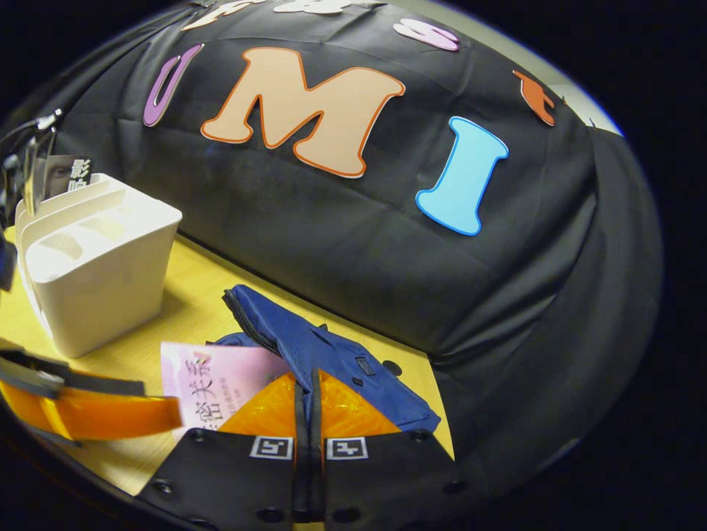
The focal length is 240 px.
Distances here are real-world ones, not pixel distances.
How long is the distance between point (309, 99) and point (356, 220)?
12.29 inches

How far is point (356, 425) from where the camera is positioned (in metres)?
0.077

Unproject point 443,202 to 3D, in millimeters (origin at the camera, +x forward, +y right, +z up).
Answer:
(442, 189, 145)

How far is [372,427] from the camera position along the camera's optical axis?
2.97 inches

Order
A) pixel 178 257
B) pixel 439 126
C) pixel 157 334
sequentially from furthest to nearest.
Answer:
pixel 178 257
pixel 439 126
pixel 157 334

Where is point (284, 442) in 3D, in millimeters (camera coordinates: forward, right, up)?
(56, -20, -69)

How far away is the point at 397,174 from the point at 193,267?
52.0cm

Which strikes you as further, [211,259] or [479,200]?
[211,259]

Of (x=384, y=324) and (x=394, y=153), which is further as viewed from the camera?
(x=384, y=324)

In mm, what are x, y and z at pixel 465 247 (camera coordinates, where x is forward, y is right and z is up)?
(472, 249, 45)

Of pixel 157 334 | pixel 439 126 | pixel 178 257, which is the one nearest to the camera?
pixel 157 334

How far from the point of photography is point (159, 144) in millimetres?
358

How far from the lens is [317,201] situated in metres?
0.474

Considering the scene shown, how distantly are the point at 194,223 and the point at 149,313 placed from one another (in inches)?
13.38

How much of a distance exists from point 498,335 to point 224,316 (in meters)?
0.693

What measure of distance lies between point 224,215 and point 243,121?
0.268 m

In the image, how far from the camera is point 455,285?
511mm

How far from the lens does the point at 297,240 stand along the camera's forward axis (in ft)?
1.686

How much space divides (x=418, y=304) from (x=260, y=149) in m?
0.541

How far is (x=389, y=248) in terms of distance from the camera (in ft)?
1.641

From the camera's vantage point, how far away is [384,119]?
0.382 m

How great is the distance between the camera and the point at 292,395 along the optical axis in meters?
0.098

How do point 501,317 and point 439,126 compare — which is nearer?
point 439,126
